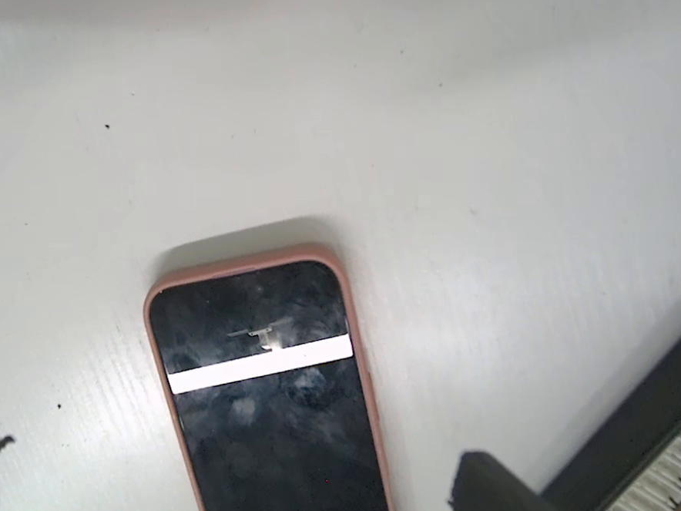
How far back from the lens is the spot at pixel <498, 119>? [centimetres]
~18.3 centimetres
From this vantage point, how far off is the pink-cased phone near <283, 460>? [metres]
~0.204 metres
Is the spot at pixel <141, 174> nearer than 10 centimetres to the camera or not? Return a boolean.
false
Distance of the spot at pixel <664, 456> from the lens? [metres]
~0.204 metres
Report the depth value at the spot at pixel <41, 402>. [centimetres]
~19.9 centimetres
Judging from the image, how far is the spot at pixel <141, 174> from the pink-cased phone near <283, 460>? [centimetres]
~11.3 centimetres
